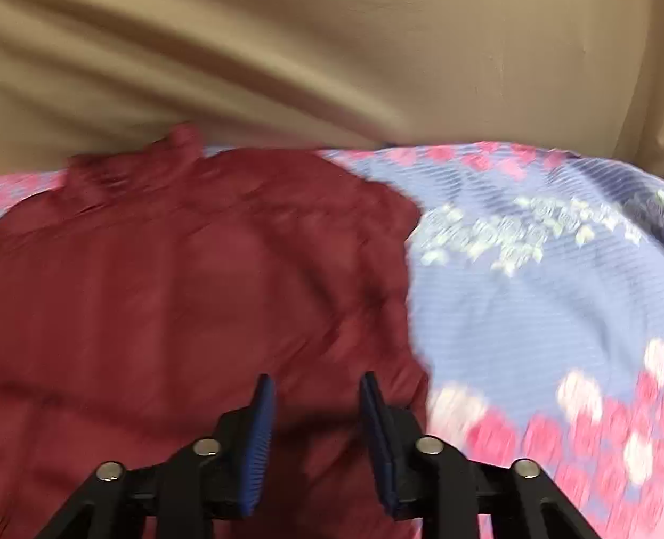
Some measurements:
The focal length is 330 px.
<question>What's the distance from my viewpoint to the beige drape near (314, 52) in centimeters?</question>
<answer>about 23.7 cm</answer>
<question>Tell me if the jacket near (165, 329) is beyond 9.9 cm from the camera.</question>
<answer>yes</answer>
<question>Where along the depth axis is the surface at (424, 207), counting from the camera in centimeters?</question>
<answer>about 25.5 cm</answer>
<question>Not the pixel distance, the real one: how far is the surface at (543, 151) from the jacket near (165, 329) in centimeters?</question>
<answer>about 40.6 cm</answer>
<question>Where along the depth axis is the surface at (53, 413), counting from the camera in centimeters?</question>
<answer>about 14.1 cm</answer>
<question>Looking at this photo, is the surface at (152, 136) farther from the camera than the surface at (554, 430)?</question>
<answer>yes</answer>
<question>Does the surface at (452, 188) sit beyond the 20 cm mark from the camera?</question>
<answer>yes</answer>
